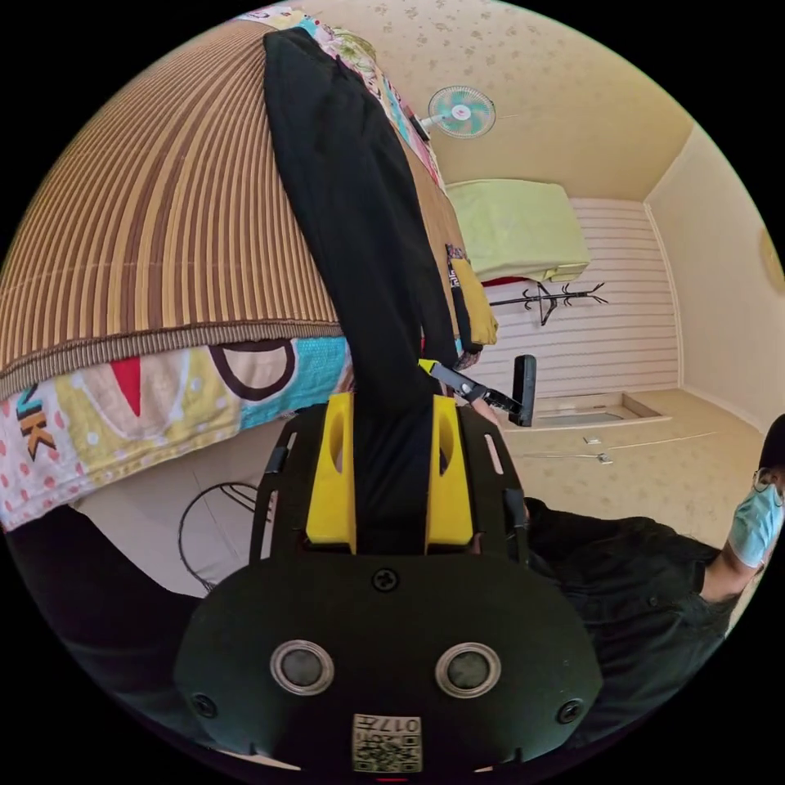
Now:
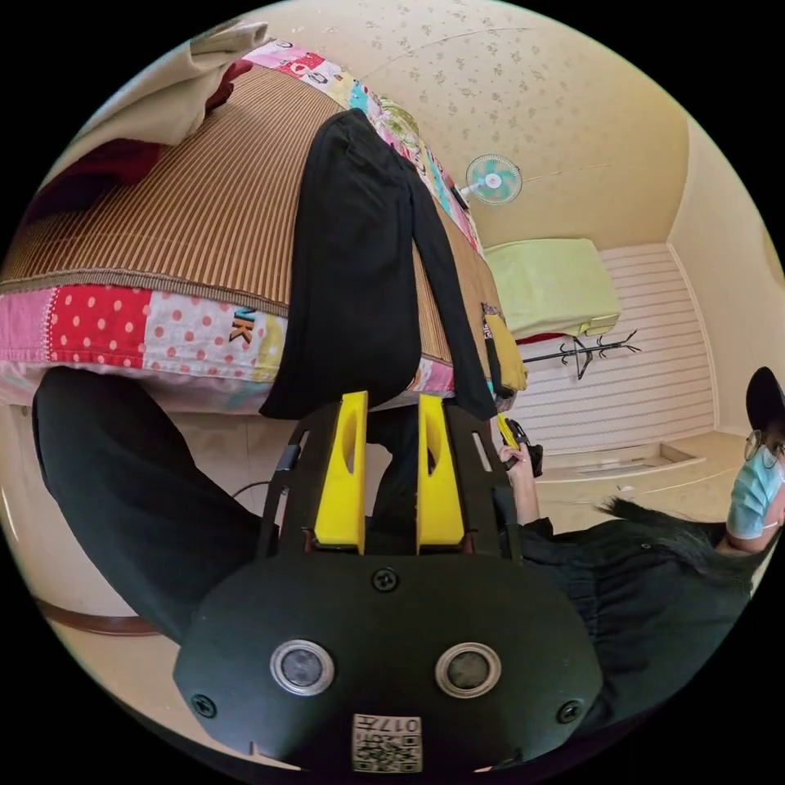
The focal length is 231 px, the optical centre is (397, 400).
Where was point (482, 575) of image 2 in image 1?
on the gripper
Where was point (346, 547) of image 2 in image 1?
on the gripper
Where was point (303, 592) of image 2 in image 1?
on the gripper
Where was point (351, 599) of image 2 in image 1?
on the gripper
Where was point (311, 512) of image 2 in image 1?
on the gripper
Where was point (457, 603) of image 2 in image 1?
on the gripper
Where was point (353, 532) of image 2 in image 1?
on the gripper
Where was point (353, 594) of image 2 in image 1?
on the gripper
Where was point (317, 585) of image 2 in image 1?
on the gripper
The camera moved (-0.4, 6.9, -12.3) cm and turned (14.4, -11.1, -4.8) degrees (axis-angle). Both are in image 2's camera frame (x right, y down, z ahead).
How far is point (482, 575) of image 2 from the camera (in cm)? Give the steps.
Match in image 1: it moves with the camera, so can't triangulate
Depth ≈ 4.5 cm
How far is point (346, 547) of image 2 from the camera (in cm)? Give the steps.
Match in image 1: it moves with the camera, so can't triangulate
Depth ≈ 5.9 cm
